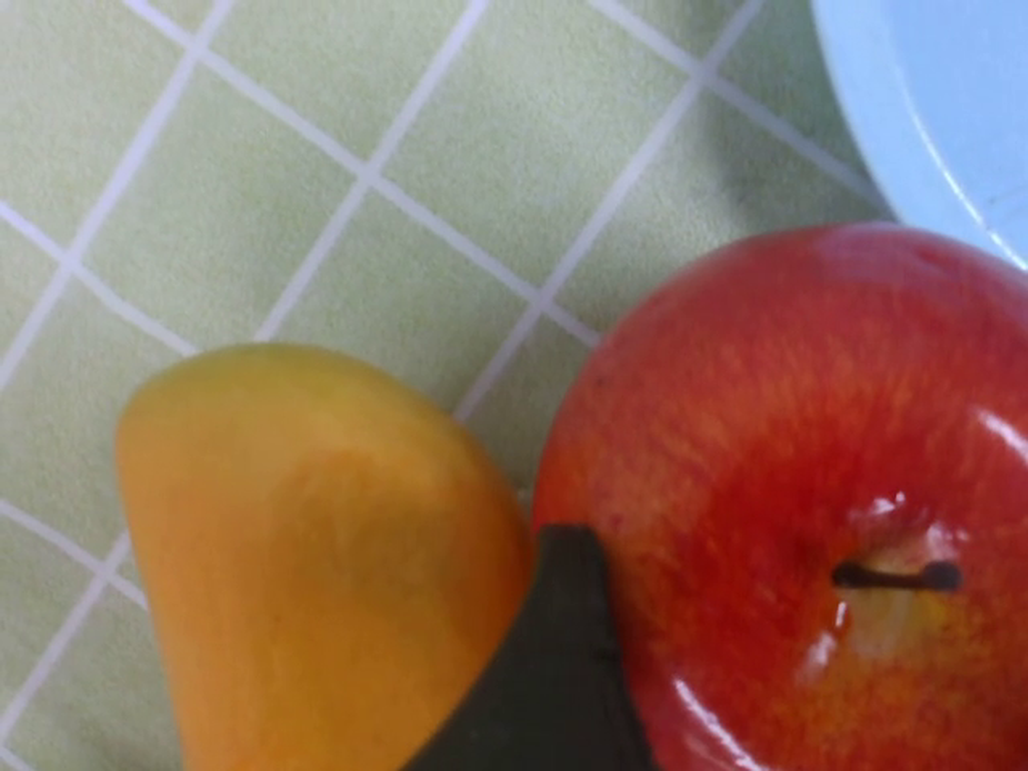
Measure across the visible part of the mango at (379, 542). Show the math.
Actual span ~ 6.1 cm
Endpoints: (148, 598), (518, 509)
Span in pixels = sqrt((518 - 148)**2 + (598 - 509)**2) = 381 px
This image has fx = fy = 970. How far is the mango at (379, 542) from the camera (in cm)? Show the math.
Distance from the camera = focal length * actual span / span in pixels = 970 * 6.1 / 381 = 15.5 cm
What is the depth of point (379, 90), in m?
0.18
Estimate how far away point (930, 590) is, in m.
0.09
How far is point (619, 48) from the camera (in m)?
0.17
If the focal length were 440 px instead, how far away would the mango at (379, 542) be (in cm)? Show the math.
Distance from the camera = focal length * actual span / span in pixels = 440 * 6.1 / 381 = 7.0 cm
